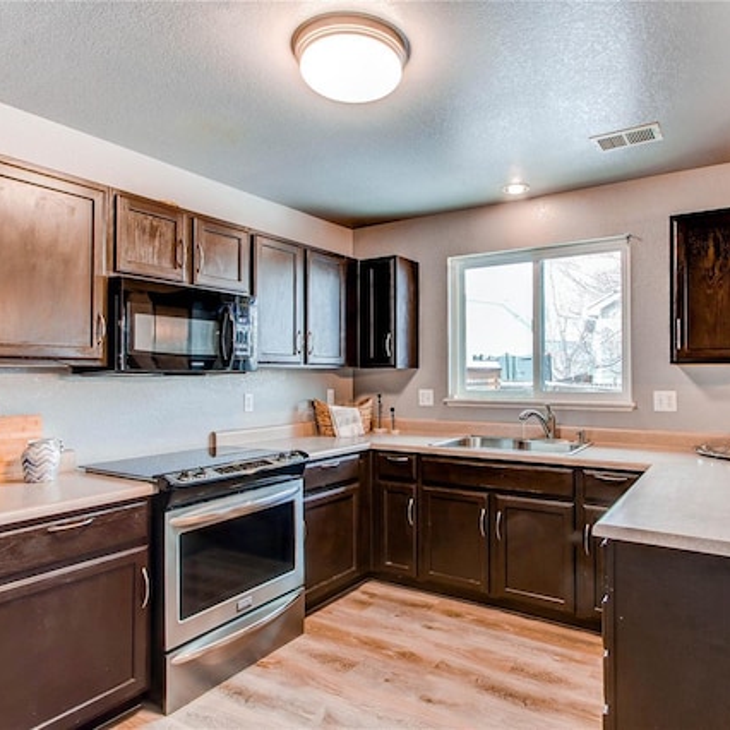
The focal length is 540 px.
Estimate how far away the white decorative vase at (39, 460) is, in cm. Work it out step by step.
Edge pixels: (42, 438), (42, 483)
Physical span ~ 18.1 cm
Span in the image = 483 - 438 = 45 px
Distance = focal length * physical span / span in the image = 540 * 18.1 / 45 = 217.2 cm
